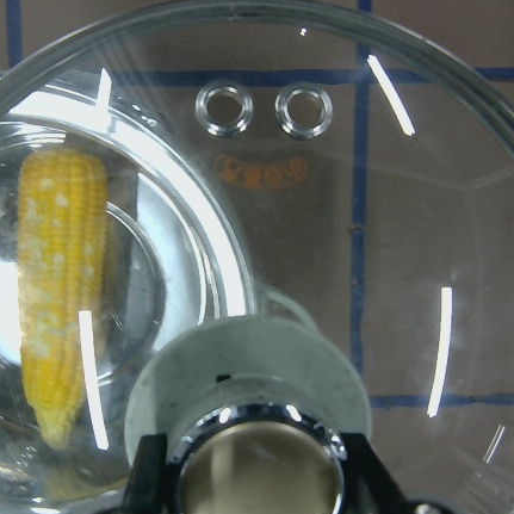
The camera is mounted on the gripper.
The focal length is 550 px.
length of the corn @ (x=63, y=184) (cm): 17.2
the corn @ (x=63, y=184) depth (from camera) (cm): 29.8
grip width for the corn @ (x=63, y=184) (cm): 4.4
